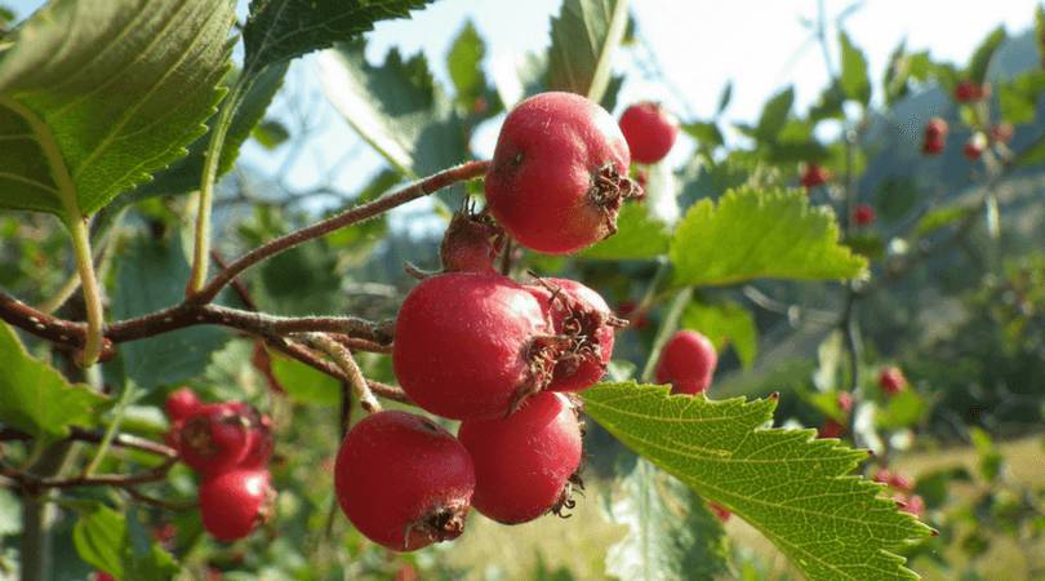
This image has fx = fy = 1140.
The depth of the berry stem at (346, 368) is 9.5 centimeters.
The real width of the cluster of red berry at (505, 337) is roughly 2.4 centimeters.
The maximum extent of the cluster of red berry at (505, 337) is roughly 3.8 centimeters.
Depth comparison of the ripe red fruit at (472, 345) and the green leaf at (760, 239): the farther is the green leaf.
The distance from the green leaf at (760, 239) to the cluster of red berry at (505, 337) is 6.6 centimeters.
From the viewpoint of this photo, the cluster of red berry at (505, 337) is 8.5 centimeters away.
